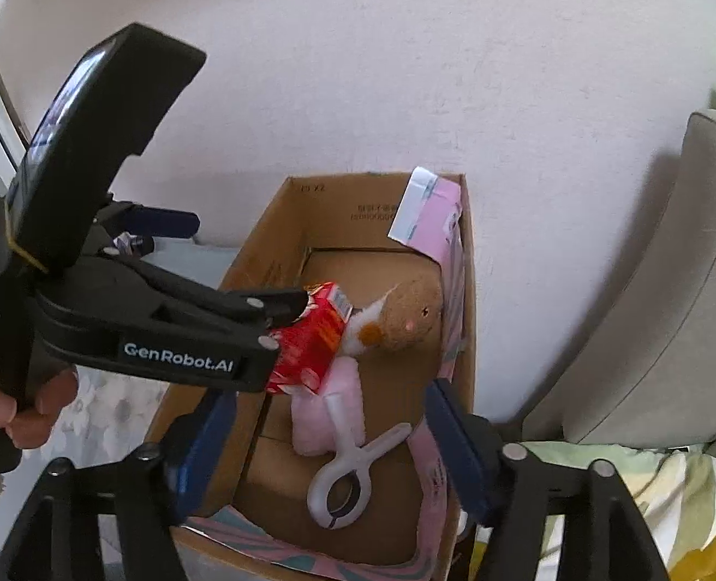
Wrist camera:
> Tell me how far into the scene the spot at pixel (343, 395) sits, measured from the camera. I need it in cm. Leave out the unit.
21.3
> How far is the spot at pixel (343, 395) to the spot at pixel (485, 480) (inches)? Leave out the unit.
5.9
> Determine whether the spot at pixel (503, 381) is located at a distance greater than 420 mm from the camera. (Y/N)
Y
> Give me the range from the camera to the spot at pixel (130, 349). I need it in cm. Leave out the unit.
7.7
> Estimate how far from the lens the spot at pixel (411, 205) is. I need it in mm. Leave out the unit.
307
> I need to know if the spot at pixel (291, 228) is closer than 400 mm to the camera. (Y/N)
Y
